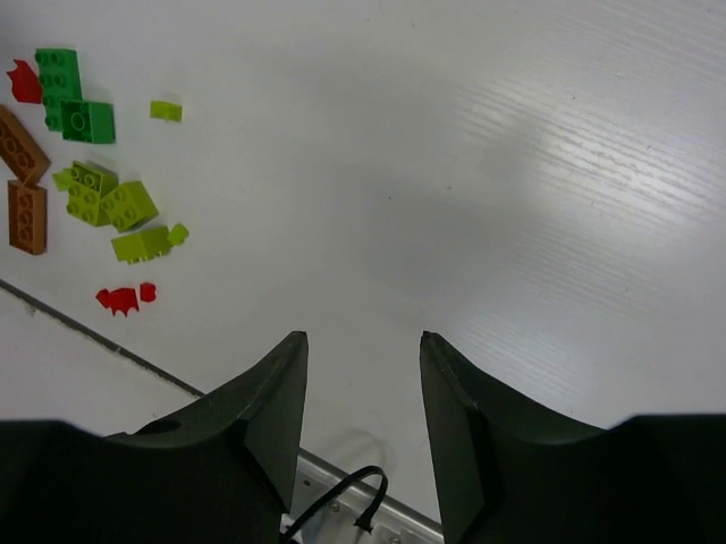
Prompt: Find which of the point at <154, 257> and the point at <631, 261> lies farther from the camera.
Response: the point at <154, 257>

Prompt: closest to cam between the point at <501, 414> and the point at <672, 336>?
Response: the point at <501, 414>

Prompt: Guess how far the point at <541, 126> is from the lens. Give it in metres.
Response: 0.272 metres

Prompt: Can you tell how far the point at <261, 79> is from the camera, in metres?
Response: 0.316 metres

Prompt: Depth estimate for the point at <10, 147>, please. Give it in metres.
Response: 0.391 metres

Prompt: What's the distance between the point at <631, 261> and the point at <672, 336>, in metres?
Response: 0.056 metres

